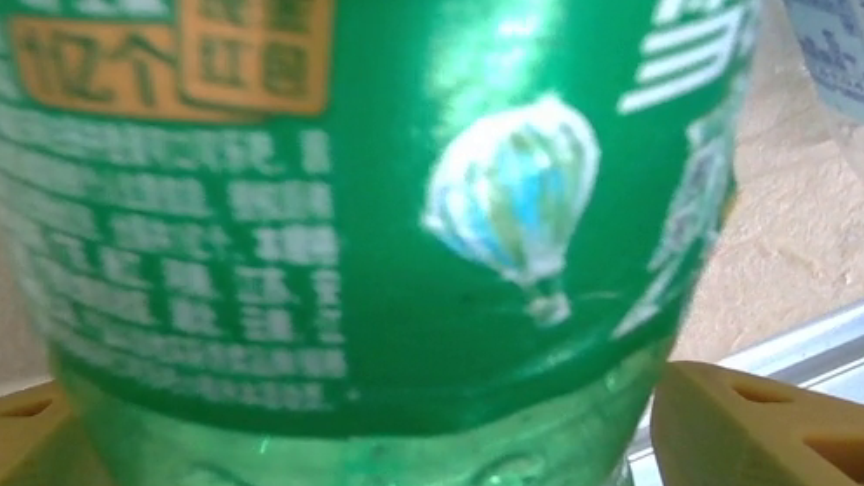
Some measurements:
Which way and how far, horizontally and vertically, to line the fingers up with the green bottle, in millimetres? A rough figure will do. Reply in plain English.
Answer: In the plane at right angles to the fingers, the tool must move to align with the green bottle by 3 mm left and 58 mm up.
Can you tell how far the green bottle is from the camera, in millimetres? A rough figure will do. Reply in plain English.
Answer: The distance between the lens and the green bottle is 47 mm.
